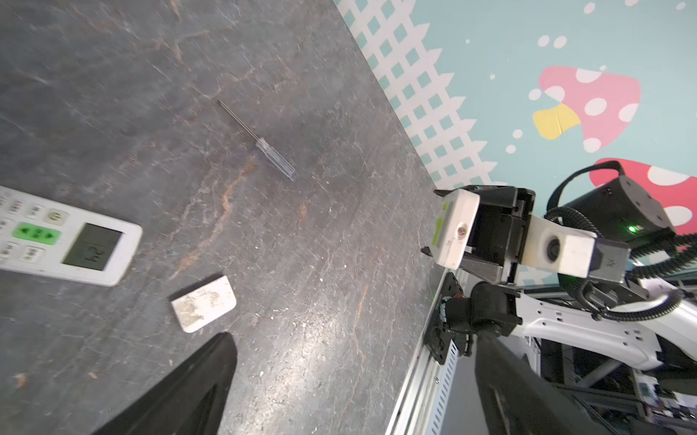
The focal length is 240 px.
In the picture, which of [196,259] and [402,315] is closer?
[196,259]

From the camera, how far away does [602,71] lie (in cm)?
46.5

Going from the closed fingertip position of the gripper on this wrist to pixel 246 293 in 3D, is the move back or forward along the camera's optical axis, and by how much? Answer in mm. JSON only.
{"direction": "forward", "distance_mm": 208}

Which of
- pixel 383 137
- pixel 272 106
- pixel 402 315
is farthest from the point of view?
pixel 383 137

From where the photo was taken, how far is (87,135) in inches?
9.60

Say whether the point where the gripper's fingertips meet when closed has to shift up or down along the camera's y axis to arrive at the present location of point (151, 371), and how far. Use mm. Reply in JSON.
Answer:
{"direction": "down", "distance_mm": 92}

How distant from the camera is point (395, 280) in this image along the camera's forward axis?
19.25 inches

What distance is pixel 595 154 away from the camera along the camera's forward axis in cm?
52.9

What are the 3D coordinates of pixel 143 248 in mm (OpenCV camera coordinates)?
(-214, 37, 249)

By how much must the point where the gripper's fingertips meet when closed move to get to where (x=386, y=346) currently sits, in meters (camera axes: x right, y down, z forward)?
(0.060, 0.173, 0.332)

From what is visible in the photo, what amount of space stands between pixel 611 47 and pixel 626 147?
0.19 meters

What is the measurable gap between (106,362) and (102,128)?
213 millimetres

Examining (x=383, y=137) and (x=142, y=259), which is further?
(x=383, y=137)

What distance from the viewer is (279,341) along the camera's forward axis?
311 mm

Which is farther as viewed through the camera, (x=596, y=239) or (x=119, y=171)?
(x=119, y=171)

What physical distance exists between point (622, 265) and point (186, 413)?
10.65 inches

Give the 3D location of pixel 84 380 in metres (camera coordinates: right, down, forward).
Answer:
(-0.224, 0.132, 0.203)

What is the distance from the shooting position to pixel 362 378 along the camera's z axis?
14.88 inches

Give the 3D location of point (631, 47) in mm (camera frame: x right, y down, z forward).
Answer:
(497, -272, 433)

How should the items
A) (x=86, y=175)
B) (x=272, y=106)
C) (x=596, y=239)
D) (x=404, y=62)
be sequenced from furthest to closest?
(x=404, y=62), (x=272, y=106), (x=86, y=175), (x=596, y=239)

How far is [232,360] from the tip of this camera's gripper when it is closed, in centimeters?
4.7

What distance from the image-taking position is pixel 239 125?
355 mm

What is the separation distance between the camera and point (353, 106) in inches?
21.67

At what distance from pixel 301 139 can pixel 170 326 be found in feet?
1.00

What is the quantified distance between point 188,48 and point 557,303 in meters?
0.73

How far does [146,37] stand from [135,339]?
0.33 m

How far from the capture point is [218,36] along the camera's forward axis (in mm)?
371
